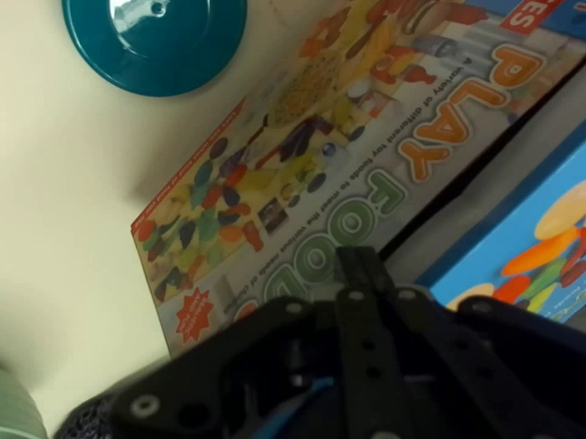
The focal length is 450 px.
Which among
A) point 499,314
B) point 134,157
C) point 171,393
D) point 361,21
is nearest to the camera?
point 171,393

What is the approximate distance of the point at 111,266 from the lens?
0.357 m

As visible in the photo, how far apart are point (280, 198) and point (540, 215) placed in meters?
0.112

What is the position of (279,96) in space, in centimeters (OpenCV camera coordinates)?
(-0.9, -7.5, 27.2)

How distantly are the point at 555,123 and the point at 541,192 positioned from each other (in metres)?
0.024

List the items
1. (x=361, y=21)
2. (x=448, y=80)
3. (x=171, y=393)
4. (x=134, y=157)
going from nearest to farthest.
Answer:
(x=171, y=393) < (x=448, y=80) < (x=361, y=21) < (x=134, y=157)

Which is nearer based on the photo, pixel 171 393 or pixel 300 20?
pixel 171 393

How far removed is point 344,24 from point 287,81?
0.045 m

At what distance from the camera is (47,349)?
1.268 feet

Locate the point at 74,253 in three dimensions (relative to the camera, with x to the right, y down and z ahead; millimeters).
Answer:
(-167, 26, 335)

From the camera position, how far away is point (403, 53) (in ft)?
0.703

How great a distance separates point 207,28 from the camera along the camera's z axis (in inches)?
10.40

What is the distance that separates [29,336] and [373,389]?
37.9 cm

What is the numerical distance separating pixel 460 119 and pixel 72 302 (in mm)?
329

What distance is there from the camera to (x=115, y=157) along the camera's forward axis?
29.9 cm

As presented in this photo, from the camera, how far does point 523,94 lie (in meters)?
0.165

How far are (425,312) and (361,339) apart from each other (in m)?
0.028

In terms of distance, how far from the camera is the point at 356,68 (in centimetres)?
23.3

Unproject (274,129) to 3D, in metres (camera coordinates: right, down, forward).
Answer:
(-0.011, -0.051, 0.256)

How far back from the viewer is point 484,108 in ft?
0.567

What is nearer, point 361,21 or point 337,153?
point 337,153

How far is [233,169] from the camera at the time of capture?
265mm

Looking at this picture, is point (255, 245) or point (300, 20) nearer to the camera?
point (255, 245)
